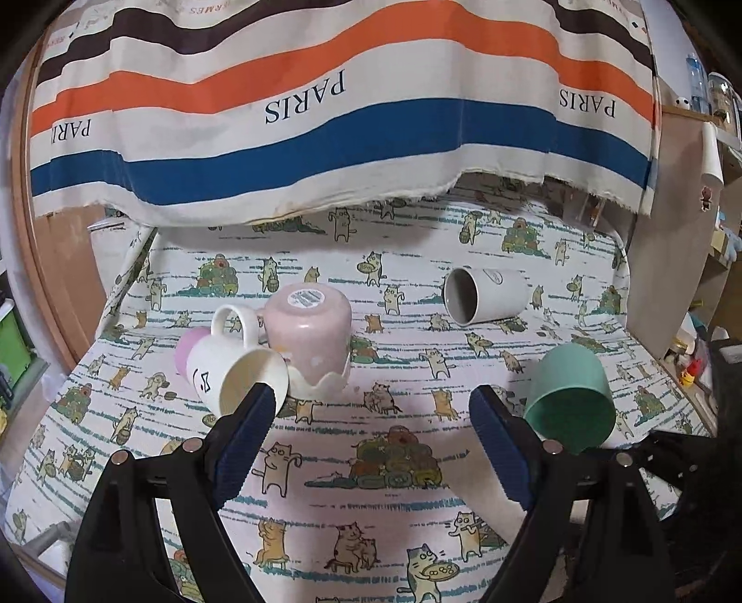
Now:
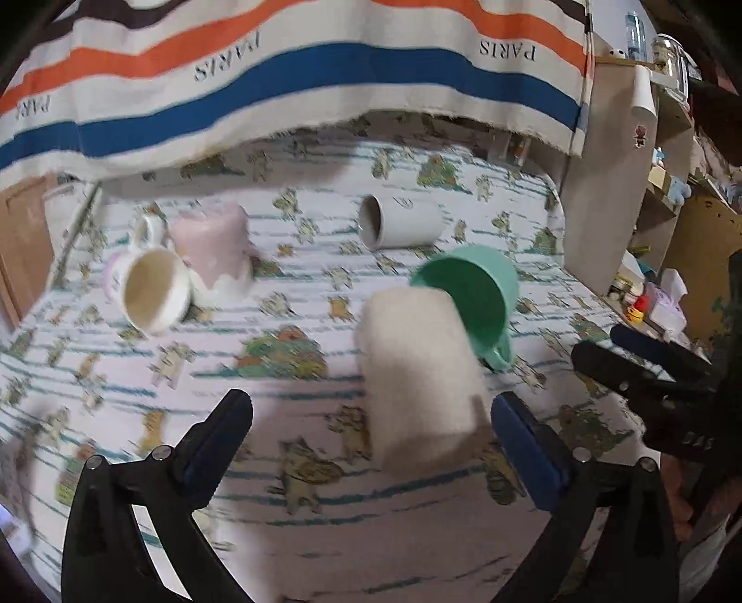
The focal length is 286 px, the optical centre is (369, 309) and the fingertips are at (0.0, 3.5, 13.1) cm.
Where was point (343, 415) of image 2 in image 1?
[460, 521]
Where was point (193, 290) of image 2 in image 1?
[290, 383]
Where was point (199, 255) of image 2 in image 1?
[301, 352]
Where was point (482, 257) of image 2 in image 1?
[586, 365]
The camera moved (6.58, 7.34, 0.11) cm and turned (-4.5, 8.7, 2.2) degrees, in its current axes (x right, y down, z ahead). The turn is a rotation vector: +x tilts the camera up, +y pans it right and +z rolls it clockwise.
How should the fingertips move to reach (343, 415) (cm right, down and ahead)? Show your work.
Match in image 1: (460, 521)
Lens distortion: too large to triangulate
Depth by eye ≈ 18.7 cm
Right of the camera ≈ -1.8 cm
Down from the camera ≈ 7.3 cm
From the fingertips = (right, down, depth) − fingertips = (-1.8, 7.3, 18.7) − (0.0, 3.5, 13.1) = (-1.8, 3.8, 5.6) cm
Would closing now pinch that exact spot? no
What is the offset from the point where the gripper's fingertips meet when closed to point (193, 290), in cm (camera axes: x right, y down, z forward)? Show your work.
Match in image 1: (290, 383)
Lens distortion: too large to triangulate
Depth by eye ≈ 24.8 cm
Right of the camera ≈ -17.8 cm
Down from the camera ≈ -2.0 cm
From the fingertips = (right, down, depth) − fingertips = (-17.8, -2.0, 24.8) − (0.0, 3.5, 13.1) = (-17.8, -5.5, 11.7) cm
Would closing now pinch that exact spot? no
